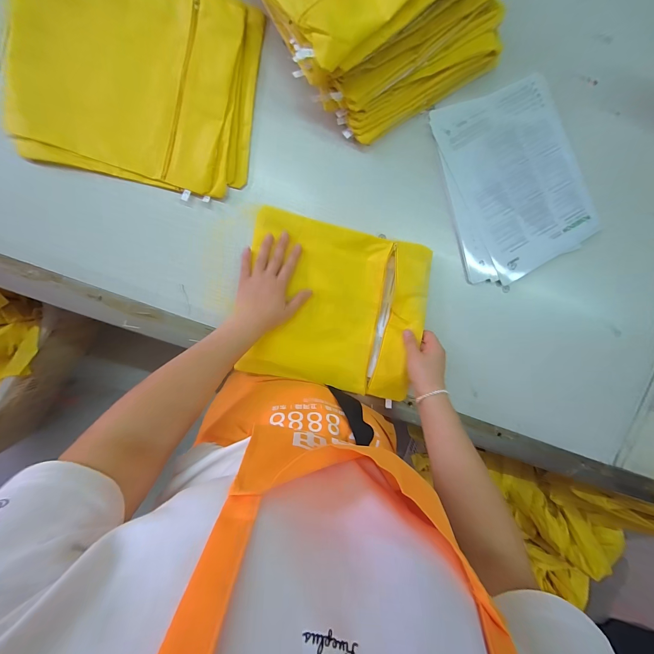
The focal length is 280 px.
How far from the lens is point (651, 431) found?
55.5 cm

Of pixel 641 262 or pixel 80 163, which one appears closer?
pixel 80 163

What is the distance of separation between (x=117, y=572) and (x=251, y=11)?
0.658 metres

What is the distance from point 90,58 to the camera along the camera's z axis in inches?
15.56

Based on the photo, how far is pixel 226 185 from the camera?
0.437m

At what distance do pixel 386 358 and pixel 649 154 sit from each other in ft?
2.124

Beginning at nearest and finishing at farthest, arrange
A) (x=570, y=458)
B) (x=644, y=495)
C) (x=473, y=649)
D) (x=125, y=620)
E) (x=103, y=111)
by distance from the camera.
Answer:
1. (x=125, y=620)
2. (x=473, y=649)
3. (x=103, y=111)
4. (x=570, y=458)
5. (x=644, y=495)

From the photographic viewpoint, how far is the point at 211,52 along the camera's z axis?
411 mm

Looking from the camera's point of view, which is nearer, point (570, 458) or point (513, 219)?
point (513, 219)

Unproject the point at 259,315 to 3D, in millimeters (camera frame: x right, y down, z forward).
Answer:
(-99, -17, 414)

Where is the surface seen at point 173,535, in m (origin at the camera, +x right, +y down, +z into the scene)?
(-0.092, 0.126, 0.169)

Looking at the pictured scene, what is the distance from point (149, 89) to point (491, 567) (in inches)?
29.49

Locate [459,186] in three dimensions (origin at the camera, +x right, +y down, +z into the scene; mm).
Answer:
(219, -233, 466)

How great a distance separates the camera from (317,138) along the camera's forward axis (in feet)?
1.467

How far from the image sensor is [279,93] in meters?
0.432

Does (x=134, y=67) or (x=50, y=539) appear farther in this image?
(x=134, y=67)

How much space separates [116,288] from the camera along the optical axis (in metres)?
0.444

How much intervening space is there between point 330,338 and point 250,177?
0.944ft

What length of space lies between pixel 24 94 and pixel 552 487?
1.454 m

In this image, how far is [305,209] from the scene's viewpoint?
0.475 meters

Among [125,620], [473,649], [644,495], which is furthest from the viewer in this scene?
[644,495]

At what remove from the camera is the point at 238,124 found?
430mm

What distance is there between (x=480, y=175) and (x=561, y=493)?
971 millimetres
